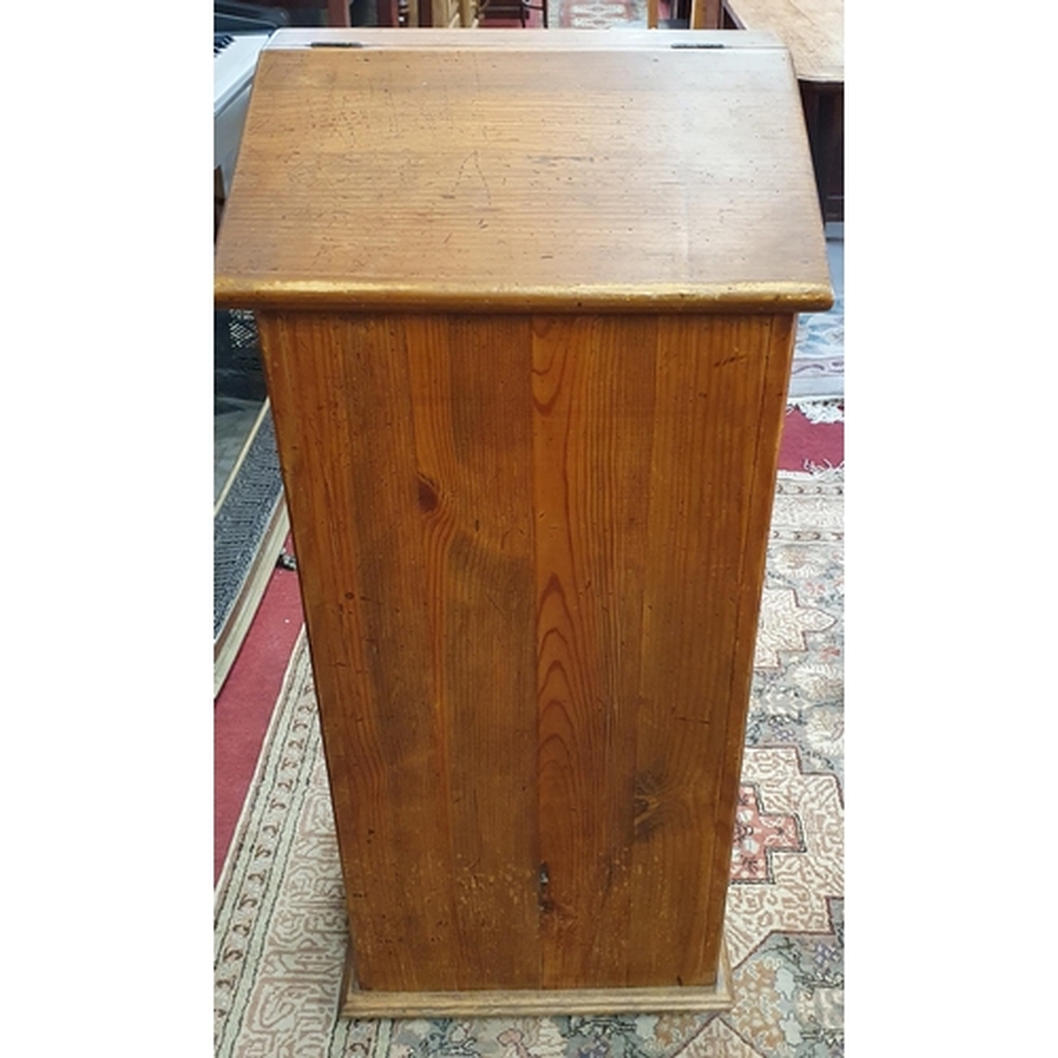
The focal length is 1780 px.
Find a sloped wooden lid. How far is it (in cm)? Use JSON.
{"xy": [523, 174], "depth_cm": 183.9}
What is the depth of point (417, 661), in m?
1.986
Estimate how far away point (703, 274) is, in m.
1.743
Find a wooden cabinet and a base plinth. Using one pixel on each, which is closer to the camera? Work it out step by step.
Wooden cabinet: pixel (530, 479), depth ≈ 186.3 cm
Base plinth: pixel (538, 1001), depth ≈ 228.4 cm
Compare the depths: 186.3 < 228.4
Answer: wooden cabinet
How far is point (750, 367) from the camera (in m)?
1.791
